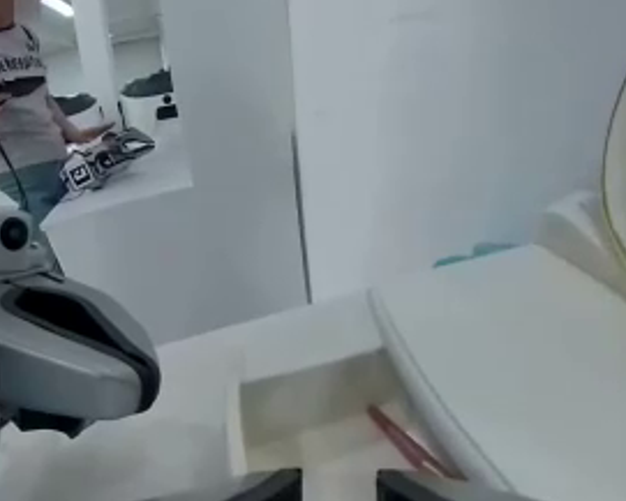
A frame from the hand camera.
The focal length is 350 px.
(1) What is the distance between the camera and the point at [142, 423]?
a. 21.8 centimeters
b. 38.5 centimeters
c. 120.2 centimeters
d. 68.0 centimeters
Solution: a
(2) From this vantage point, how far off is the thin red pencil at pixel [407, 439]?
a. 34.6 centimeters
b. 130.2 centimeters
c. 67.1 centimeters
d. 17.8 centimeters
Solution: d
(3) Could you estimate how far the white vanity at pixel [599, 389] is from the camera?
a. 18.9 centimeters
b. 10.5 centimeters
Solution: b
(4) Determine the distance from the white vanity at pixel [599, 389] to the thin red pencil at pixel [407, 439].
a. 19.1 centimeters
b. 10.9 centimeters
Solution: b
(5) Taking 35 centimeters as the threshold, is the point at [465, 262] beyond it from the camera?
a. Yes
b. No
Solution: b
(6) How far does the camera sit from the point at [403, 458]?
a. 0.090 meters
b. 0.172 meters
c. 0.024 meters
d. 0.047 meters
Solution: b
